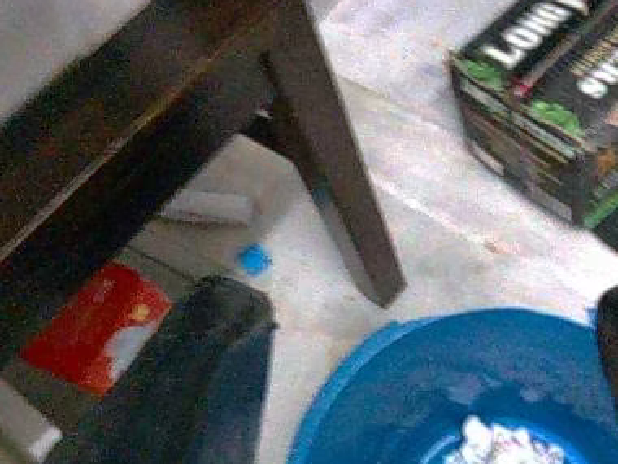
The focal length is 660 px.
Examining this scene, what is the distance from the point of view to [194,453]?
65mm

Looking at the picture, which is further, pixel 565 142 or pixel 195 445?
pixel 565 142

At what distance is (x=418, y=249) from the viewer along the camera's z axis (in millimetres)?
712

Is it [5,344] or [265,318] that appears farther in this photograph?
[5,344]

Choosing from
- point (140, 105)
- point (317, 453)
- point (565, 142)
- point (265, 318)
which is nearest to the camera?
point (265, 318)

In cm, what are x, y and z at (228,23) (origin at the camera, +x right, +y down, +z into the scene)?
(-3.7, -9.8, 32.4)

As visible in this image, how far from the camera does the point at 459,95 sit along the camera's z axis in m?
0.672

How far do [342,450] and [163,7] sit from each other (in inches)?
11.58

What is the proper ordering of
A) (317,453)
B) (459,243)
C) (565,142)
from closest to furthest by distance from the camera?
(317,453) < (565,142) < (459,243)

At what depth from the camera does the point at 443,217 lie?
72.1 cm

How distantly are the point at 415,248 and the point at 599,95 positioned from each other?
248 mm

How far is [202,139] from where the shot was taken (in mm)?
358

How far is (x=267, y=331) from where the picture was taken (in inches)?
3.74

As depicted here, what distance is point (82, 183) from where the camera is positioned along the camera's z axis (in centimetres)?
30.4

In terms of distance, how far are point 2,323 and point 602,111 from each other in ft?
1.586

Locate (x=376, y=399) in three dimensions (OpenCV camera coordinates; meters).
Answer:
(0.048, 0.119, 0.463)

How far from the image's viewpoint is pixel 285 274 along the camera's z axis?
0.741m

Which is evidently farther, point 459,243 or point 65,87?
point 459,243

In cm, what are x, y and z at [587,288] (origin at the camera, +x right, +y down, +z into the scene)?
(28.4, 5.8, 64.4)

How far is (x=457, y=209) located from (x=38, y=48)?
483mm

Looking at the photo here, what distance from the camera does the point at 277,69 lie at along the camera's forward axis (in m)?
0.368

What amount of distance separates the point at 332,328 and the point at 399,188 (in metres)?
0.178

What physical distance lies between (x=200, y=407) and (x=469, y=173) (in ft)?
2.293
